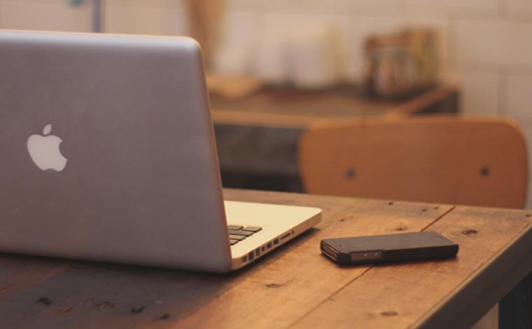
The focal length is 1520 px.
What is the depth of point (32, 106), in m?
1.20
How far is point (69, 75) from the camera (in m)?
1.18
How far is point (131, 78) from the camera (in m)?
1.16
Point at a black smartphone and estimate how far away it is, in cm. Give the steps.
Pixel: (389, 248)
Edges: (322, 250), (458, 246)
Size in the image = √((458 − 322)² + (250 − 246)²) = 136 px
Actual size ≈ 11.0 cm
Distance = focal length × actual size ÷ size in the image = 1520 × 11.0 ÷ 136 = 122.9 cm
